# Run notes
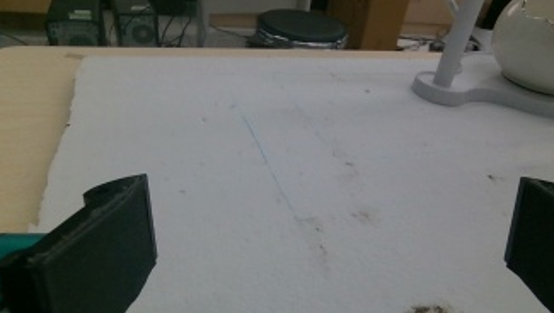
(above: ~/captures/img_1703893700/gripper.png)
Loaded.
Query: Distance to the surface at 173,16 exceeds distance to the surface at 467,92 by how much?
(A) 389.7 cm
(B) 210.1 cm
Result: (B)
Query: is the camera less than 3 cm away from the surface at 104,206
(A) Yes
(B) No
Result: (B)
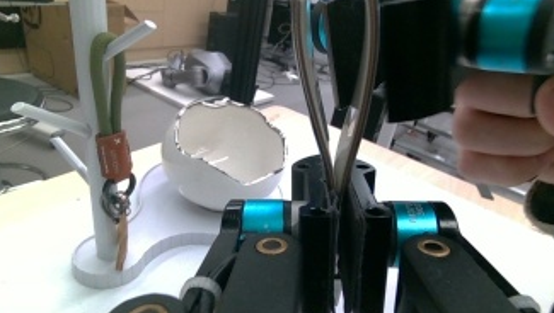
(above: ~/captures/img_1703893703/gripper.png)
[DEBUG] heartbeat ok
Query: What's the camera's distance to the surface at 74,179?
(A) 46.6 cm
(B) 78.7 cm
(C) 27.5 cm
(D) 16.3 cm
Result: (A)
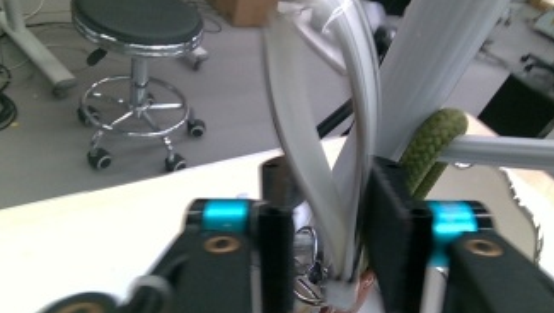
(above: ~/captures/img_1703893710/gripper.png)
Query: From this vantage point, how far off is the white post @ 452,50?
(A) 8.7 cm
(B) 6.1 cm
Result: (A)
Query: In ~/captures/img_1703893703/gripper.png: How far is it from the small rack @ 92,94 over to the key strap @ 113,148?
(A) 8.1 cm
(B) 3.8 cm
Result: (B)
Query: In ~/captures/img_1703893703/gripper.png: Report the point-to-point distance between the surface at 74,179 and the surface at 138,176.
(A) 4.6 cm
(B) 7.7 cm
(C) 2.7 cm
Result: (B)
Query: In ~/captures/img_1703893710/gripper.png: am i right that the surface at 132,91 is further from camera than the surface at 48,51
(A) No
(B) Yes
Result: (A)
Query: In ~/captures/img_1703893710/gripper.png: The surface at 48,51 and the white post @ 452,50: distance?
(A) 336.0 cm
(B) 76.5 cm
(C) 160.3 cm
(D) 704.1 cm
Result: (C)
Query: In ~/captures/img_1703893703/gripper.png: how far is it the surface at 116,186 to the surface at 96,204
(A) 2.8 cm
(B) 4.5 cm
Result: (A)
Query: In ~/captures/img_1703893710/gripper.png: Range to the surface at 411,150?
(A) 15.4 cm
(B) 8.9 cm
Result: (B)
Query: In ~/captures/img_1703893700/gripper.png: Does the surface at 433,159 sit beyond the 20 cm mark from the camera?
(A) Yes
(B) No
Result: (A)
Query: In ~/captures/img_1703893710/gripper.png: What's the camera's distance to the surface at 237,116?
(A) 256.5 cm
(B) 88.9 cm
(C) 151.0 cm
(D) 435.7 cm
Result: (C)
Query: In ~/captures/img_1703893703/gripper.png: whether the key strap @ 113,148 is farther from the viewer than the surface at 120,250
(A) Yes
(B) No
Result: (B)
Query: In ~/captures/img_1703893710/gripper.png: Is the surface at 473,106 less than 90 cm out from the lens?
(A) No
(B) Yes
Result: (A)
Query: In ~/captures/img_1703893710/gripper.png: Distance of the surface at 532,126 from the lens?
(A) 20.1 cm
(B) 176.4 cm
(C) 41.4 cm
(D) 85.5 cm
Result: (B)
